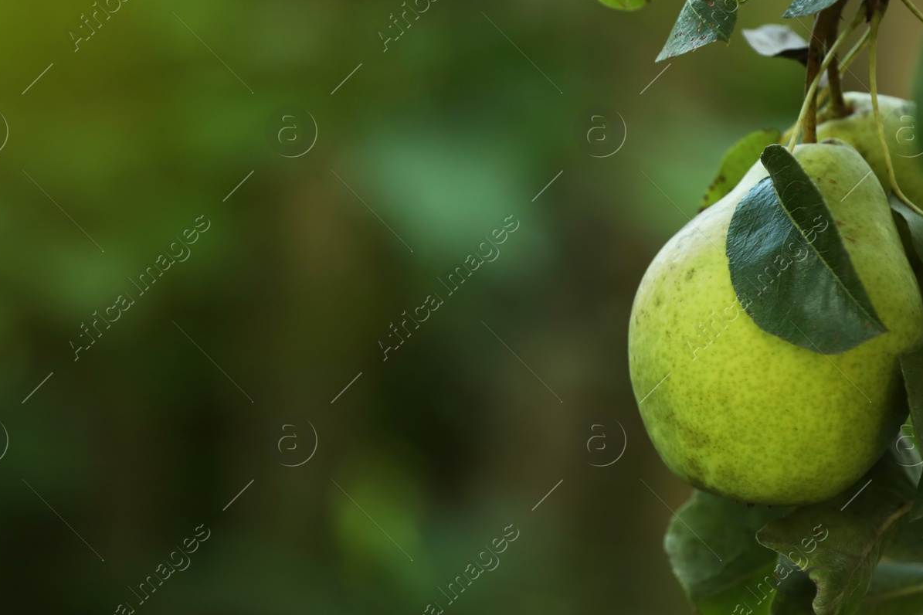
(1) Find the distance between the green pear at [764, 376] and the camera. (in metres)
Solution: about 0.31 m
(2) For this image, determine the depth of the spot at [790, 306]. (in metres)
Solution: about 0.29 m
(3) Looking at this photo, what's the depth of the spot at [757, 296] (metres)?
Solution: about 0.29 m
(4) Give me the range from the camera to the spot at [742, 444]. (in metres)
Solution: about 0.31 m
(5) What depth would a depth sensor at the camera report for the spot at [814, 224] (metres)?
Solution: about 0.29 m
